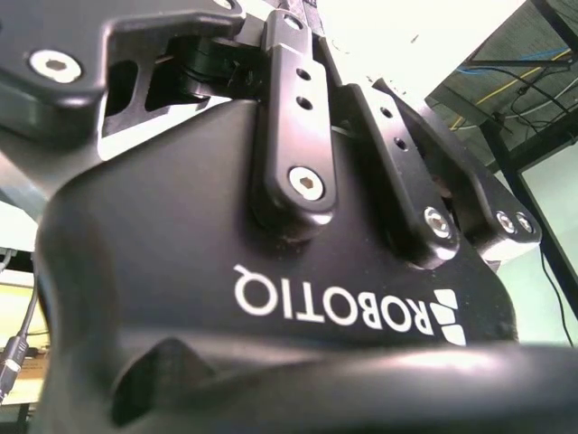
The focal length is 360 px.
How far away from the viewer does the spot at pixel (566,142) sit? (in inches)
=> 47.8in
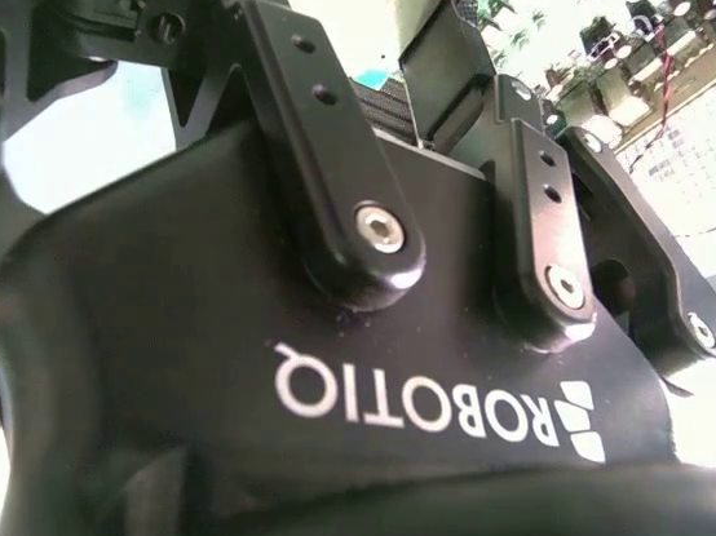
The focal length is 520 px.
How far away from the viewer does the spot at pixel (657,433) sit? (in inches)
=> 3.5in
